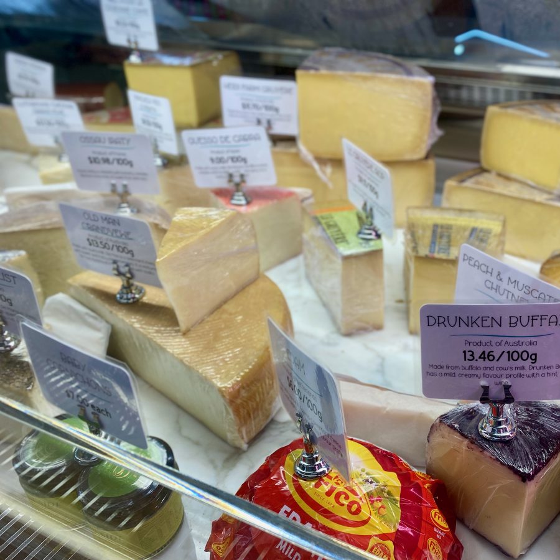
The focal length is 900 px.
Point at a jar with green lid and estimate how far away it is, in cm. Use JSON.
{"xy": [51, 474], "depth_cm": 53.3}
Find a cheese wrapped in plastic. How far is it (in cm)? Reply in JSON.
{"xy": [366, 105], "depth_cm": 86.7}
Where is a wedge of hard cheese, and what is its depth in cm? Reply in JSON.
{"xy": [198, 354], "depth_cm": 63.8}
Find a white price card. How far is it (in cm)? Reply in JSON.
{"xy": [310, 398], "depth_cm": 51.7}
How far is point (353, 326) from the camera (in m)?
0.758
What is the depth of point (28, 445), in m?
0.539
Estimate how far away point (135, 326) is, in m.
0.664
